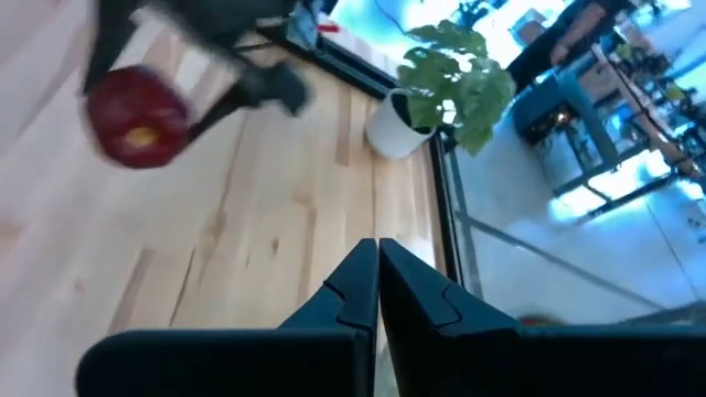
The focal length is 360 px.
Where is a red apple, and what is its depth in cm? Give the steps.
Pixel: (136, 108)
Edge pixels: (99, 81), (174, 157)
Apparent size = sqrt((174 - 99)^2 + (157 - 81)^2) = 107 px
Real size ≈ 6.9 cm
Depth = focal length * real size / apparent size = 360 * 6.9 / 107 = 23.2 cm
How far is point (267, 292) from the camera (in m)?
0.381
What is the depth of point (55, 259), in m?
0.294
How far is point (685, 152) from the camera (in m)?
2.742
